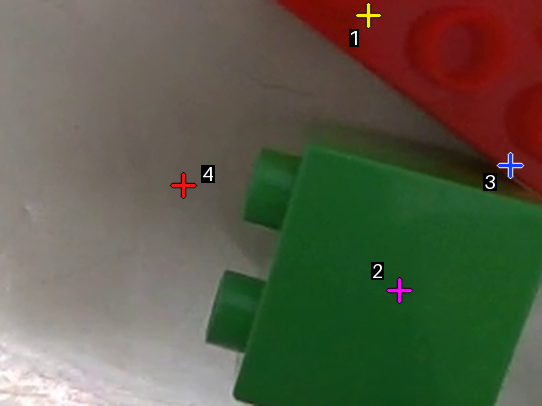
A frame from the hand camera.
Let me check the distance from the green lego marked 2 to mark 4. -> 3.6 centimeters
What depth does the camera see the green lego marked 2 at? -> 9.9 centimeters
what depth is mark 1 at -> 9.4 centimeters
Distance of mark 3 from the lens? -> 10.0 centimeters
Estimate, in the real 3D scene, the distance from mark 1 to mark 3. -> 2.5 centimeters
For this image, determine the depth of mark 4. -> 11.8 centimeters
